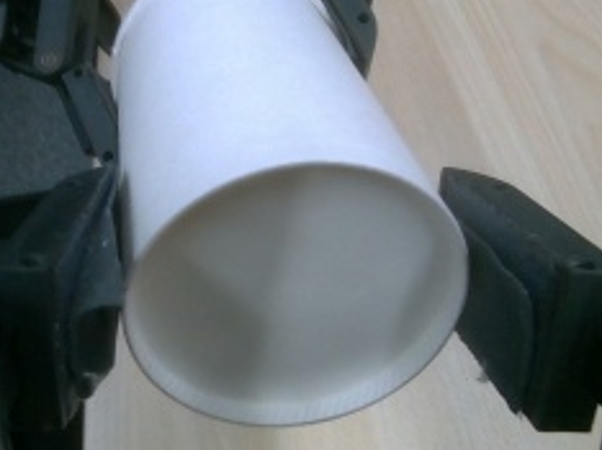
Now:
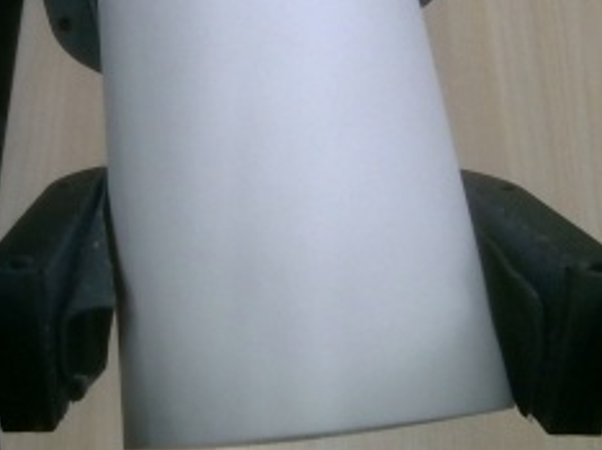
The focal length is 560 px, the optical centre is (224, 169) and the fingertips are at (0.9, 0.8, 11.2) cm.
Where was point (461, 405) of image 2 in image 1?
[331, 343]
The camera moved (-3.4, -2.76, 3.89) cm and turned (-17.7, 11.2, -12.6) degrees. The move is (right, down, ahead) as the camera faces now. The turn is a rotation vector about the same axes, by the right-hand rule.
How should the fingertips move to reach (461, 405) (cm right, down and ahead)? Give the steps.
Match in image 1: (331, 343)
Lens distortion: small
With the camera's turn undone = (331, 343) rotated by (17.7, -11.2, 12.6) degrees = (198, 171)
Disparity in x = 198 − 461 = -263 px
Pixels from centre = 198 − 224 = -26 px
Depth = (focal length × move right − pixels from centre × move ahead) ÷ disparity = (560 × (-3.4) − (-26) × 3.89) ÷ (-263) = (-1904 − (-101.14)) ÷ (-263) = -1802.86 ÷ (-263) = 6.9 cm
Right of the camera = (x − centre x) × depth ÷ focal length = (461 − 224) × 6.9 ÷ 560 = 2.9 cm
Down from the camera = (y − centre y) × depth ÷ focal length = (405 − 169) × 6.9 ÷ 560 = 2.9 cm
From the fingertips = (right, down, depth) − fingertips = (2.9, 2.9, 6.9) − (0.9, 0.8, 11.2) = (2.0, 2.1, -4.3) cm
Would the fingertips close on that exact spot? maybe
